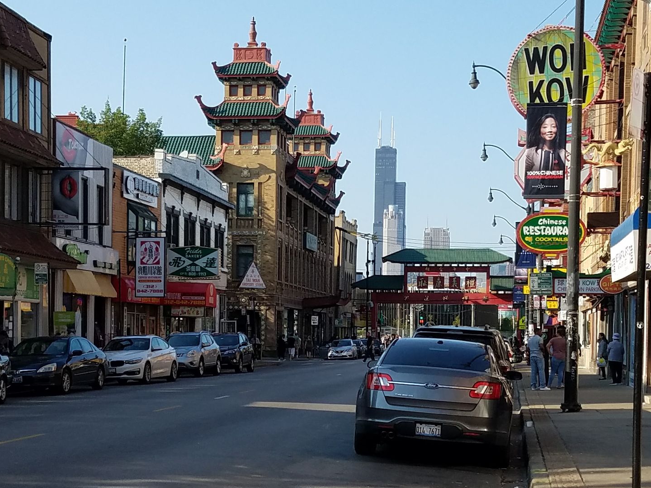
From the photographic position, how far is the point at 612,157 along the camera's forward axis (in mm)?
33535

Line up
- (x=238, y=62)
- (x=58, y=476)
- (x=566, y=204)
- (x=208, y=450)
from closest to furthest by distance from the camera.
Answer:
(x=58, y=476) < (x=208, y=450) < (x=566, y=204) < (x=238, y=62)

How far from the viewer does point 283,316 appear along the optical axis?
7957 cm

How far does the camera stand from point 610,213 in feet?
114

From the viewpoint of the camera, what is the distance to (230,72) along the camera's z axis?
74.0m

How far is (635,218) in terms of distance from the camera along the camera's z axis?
2156 centimetres

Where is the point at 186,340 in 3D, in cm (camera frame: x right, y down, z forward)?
(-485, 334, 3905)

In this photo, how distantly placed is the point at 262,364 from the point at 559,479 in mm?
46661

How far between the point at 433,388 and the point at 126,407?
31.4 ft

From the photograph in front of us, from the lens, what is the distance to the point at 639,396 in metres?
8.97

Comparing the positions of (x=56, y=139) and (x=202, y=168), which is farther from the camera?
(x=202, y=168)

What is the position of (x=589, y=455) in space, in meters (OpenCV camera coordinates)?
(3.27, 2.62, 14.10)

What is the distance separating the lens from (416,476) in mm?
12812

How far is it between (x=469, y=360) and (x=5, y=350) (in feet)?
73.8

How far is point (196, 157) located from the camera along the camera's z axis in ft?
194

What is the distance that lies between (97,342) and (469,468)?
32.4 m

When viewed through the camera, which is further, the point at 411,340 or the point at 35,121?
the point at 35,121

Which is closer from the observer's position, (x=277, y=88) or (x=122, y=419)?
(x=122, y=419)

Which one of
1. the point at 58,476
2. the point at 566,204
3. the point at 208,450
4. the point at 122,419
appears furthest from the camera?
the point at 566,204

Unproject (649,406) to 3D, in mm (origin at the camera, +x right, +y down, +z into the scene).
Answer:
(6819, 3428, 23947)

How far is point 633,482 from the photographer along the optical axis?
357 inches

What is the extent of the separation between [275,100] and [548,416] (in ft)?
187

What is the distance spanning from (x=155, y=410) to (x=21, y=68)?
2137 centimetres
